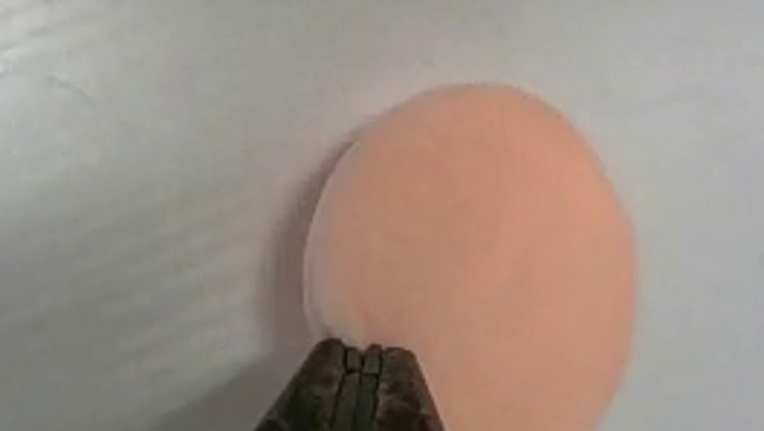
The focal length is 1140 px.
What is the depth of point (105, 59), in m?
0.15
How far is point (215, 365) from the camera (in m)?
0.16
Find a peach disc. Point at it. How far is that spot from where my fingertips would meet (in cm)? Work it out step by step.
Where the fingertips would meet: pixel (365, 373), depth ≈ 14.9 cm
Peach disc: pixel (481, 267), depth ≈ 16.6 cm
Forward = object depth − fingertip depth = 16.6 − 14.9 = 1.7 cm
Right of the fingertips ≈ 1.6 cm
Down from the fingertips ≈ -1.3 cm
Distance = √(forward² + right² + down²) = √(1.7² + 1.6² + (-1.3)²) = 2.7 cm
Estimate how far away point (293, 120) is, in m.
0.16
